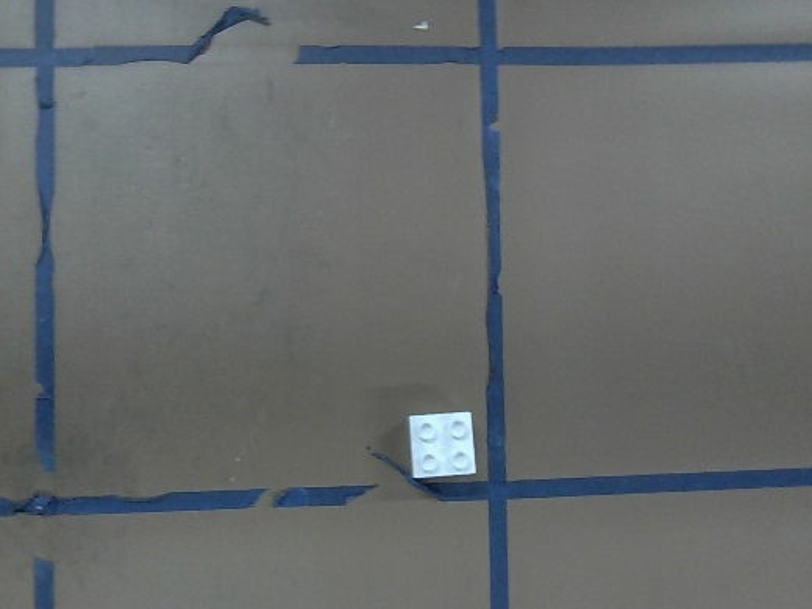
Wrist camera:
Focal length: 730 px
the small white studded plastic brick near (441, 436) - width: 3.1 centimetres
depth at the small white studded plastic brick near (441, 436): 36.5 centimetres
